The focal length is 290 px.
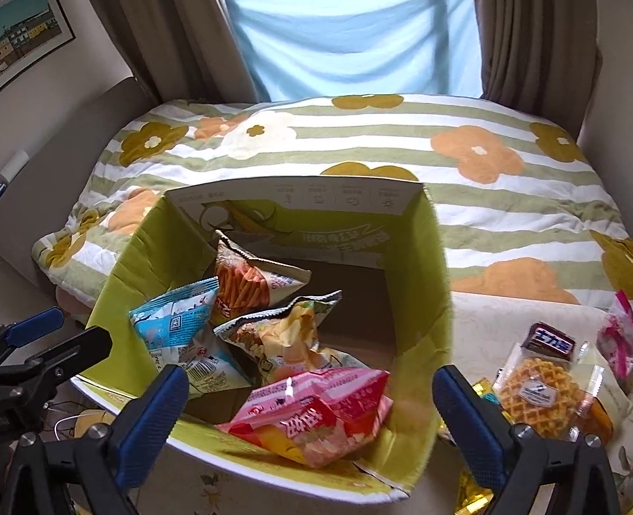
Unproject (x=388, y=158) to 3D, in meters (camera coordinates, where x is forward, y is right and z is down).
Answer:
(0.761, 0.199, -0.276)

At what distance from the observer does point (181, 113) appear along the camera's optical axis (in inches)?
44.11

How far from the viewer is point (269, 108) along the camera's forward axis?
3.456 feet

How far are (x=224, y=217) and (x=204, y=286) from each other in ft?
0.370

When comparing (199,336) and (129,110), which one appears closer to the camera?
(199,336)

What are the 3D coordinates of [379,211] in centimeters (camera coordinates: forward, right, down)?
(27.8, 6.1, -4.5)

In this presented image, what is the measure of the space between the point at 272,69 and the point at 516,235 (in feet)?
4.186

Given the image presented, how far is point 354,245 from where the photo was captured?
0.319 m

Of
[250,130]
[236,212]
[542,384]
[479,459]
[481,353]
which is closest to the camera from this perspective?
[479,459]

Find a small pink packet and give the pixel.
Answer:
(623, 337)

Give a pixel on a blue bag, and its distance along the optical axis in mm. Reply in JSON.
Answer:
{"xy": [174, 323], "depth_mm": 237}

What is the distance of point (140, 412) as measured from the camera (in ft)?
0.235

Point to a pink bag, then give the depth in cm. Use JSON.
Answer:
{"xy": [317, 418], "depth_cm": 16.1}

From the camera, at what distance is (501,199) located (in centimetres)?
61.9

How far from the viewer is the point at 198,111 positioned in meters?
1.150

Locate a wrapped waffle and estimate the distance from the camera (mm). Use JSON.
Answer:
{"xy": [535, 394], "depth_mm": 188}

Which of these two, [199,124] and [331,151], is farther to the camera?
[199,124]

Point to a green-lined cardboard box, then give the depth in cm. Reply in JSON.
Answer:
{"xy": [288, 189], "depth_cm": 29.1}

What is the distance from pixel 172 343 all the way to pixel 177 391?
0.512 feet

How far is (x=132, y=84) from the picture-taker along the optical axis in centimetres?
107.1

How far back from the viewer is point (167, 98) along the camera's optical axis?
119.7 centimetres

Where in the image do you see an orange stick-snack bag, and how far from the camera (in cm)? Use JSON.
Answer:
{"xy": [246, 285], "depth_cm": 25.1}
